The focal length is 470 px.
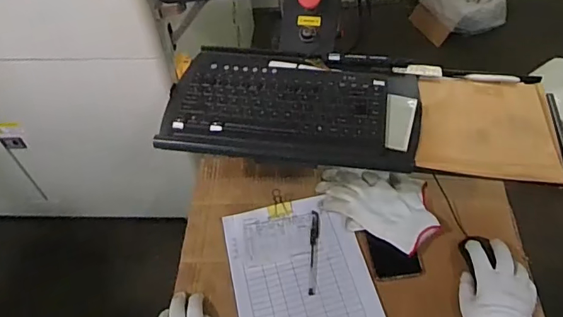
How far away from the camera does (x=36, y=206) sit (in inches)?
57.87

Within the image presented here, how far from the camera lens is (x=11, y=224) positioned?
1649 millimetres

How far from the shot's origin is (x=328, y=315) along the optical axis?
0.71 metres

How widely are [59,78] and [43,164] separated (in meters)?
0.25

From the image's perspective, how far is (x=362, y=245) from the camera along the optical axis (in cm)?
76.3

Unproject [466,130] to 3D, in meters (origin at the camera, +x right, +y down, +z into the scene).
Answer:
(0.279, -0.042, 0.693)

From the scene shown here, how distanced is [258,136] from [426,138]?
0.801ft

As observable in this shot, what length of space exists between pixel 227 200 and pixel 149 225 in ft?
2.67

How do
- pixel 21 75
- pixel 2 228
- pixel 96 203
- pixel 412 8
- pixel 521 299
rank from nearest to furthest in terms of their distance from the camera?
pixel 521 299
pixel 21 75
pixel 96 203
pixel 2 228
pixel 412 8

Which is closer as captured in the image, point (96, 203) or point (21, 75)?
point (21, 75)

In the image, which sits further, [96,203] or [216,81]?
[96,203]

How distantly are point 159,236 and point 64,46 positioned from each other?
0.68m

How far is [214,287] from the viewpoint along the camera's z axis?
75.8 centimetres

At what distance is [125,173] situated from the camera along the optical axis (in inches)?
55.97

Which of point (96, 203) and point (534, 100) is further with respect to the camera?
point (96, 203)

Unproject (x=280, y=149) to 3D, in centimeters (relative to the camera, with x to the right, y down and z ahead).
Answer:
(0.0, -1.3, 66.4)

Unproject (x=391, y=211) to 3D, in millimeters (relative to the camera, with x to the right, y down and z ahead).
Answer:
(182, 87, 768)

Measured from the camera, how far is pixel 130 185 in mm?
1444

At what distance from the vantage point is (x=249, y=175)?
0.89m

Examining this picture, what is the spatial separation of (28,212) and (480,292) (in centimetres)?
137.0

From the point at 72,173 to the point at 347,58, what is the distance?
0.94 metres

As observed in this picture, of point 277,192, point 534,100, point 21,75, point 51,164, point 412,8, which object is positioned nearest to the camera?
point 534,100

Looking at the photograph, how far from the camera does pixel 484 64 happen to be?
2.01m
